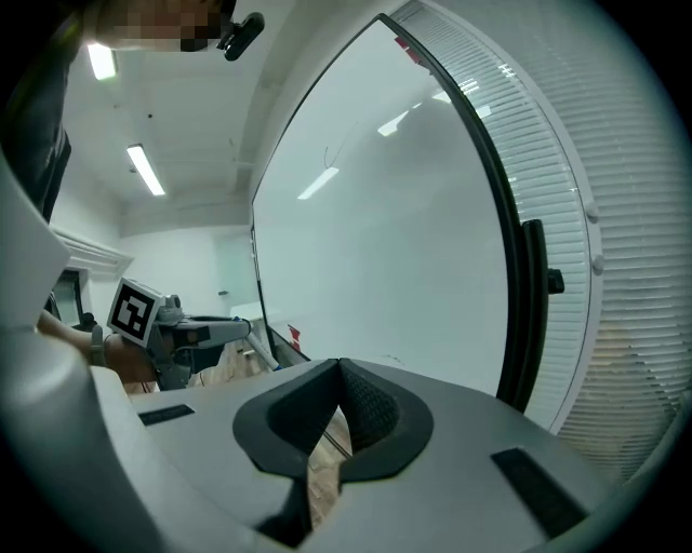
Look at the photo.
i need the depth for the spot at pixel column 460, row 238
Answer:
16 centimetres
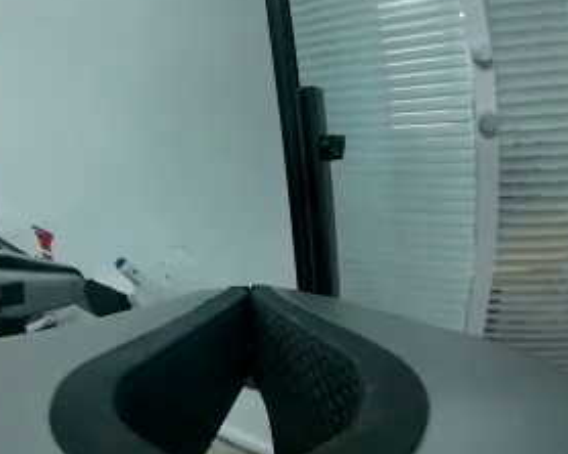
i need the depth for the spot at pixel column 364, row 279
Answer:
61 centimetres
